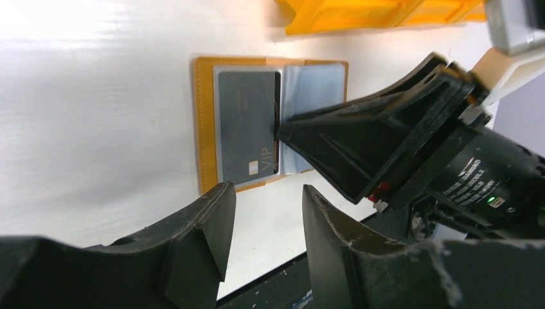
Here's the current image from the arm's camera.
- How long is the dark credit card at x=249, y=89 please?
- 84 mm.
